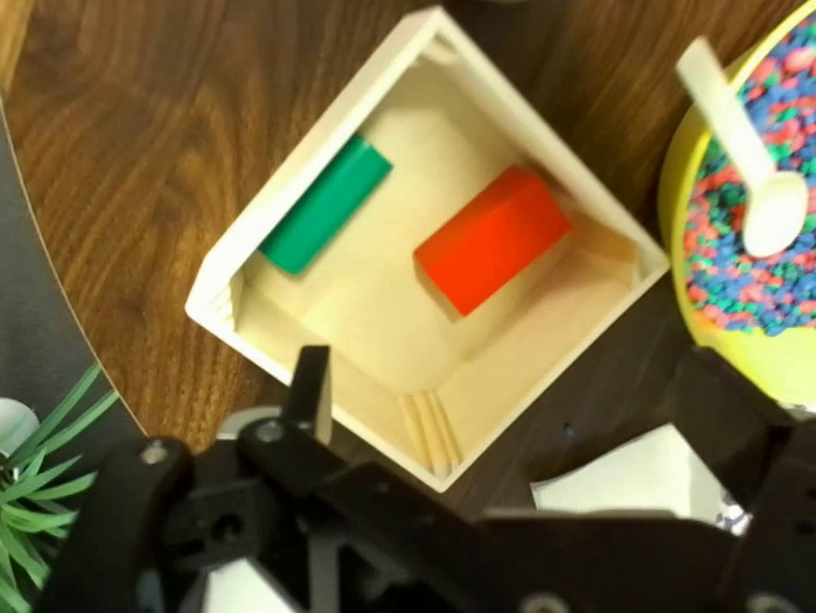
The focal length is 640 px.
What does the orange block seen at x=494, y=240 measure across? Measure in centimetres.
3.8 centimetres
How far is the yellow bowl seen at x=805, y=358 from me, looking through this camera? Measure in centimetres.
29.6 centimetres
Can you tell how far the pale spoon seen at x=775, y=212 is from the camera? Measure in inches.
11.0 inches
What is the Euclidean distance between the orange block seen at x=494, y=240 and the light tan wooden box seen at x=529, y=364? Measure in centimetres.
5.5 centimetres
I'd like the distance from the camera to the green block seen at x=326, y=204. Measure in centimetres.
25.2 centimetres
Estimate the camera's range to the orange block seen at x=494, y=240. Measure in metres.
0.275 metres
